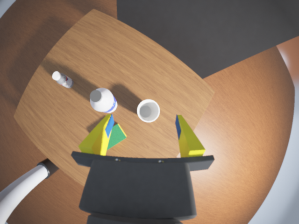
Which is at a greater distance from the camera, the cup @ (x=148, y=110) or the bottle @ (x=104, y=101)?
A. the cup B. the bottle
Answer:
A
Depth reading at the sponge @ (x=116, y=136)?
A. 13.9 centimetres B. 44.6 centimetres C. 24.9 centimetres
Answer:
B
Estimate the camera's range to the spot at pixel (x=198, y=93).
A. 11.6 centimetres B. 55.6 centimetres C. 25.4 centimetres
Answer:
B
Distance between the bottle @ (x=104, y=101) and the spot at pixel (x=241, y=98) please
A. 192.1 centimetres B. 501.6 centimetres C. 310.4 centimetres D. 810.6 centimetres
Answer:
A
